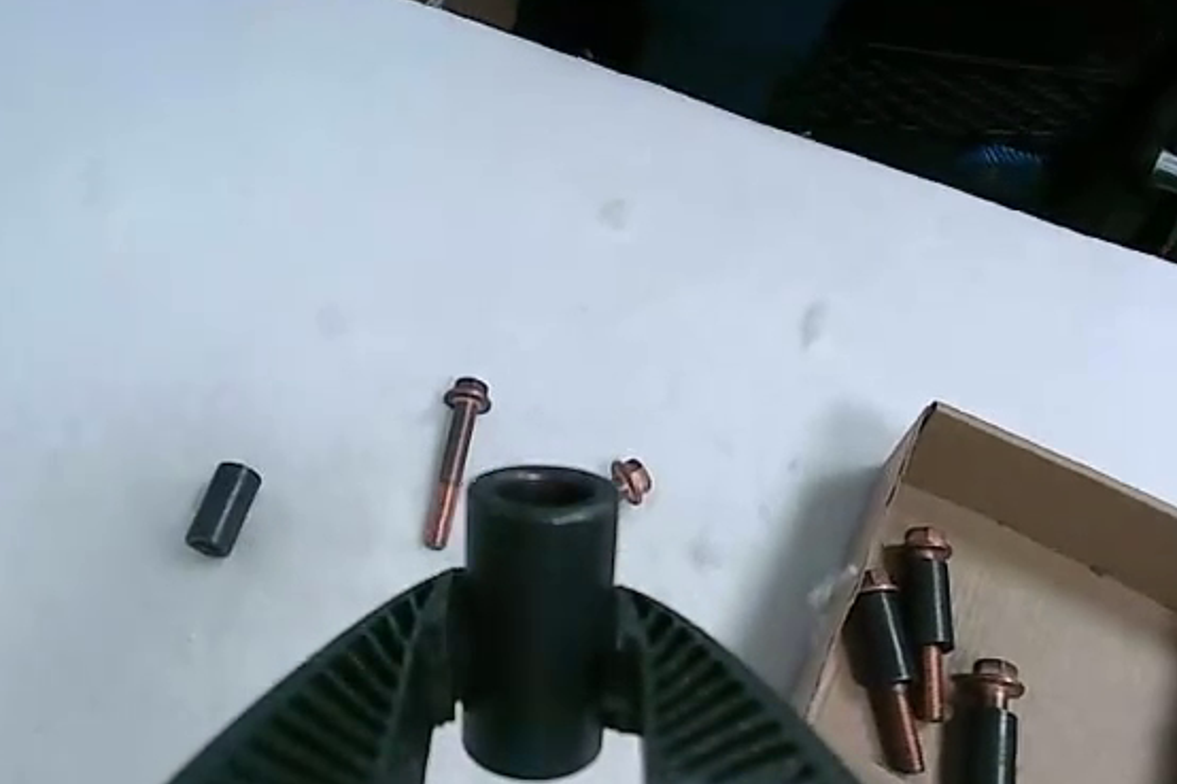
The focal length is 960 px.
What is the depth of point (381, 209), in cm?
47.1
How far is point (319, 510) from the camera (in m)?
0.388
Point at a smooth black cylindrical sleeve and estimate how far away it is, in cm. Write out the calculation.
Location: (536, 634)
Endpoints: (533, 778), (539, 468)
Apparent span = √((539 - 533)² + (778 - 468)²) = 310 px
Real span ≈ 4.3 cm
Depth = focal length · real span / apparent span = 960 · 4.3 / 310 = 13.3 cm
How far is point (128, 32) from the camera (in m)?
0.528
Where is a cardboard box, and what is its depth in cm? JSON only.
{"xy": [1088, 585], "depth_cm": 38.9}
